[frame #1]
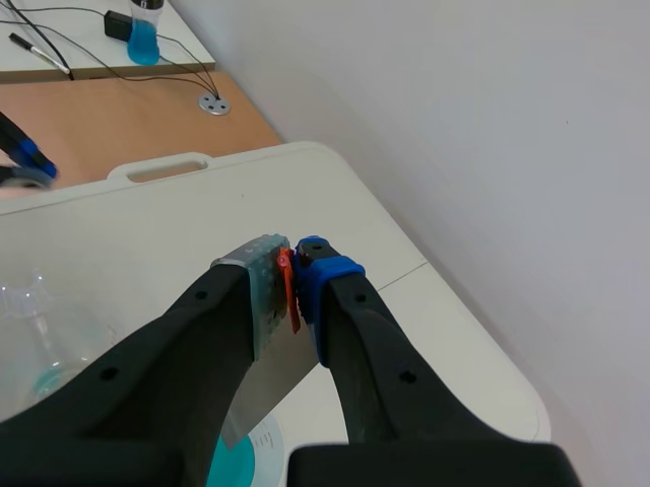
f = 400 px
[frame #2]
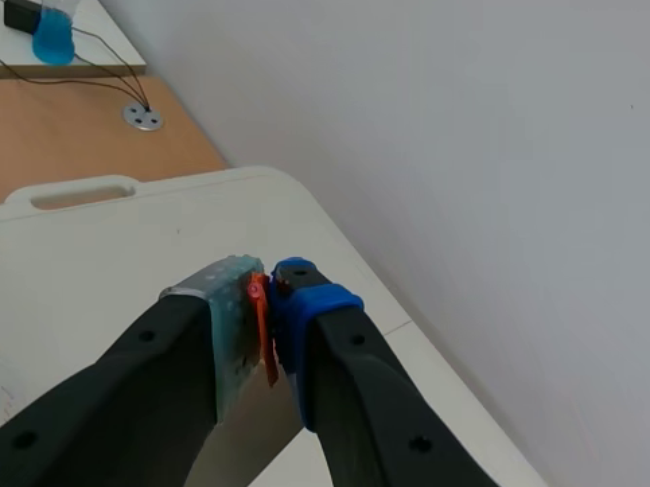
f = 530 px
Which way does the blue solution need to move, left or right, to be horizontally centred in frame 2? right
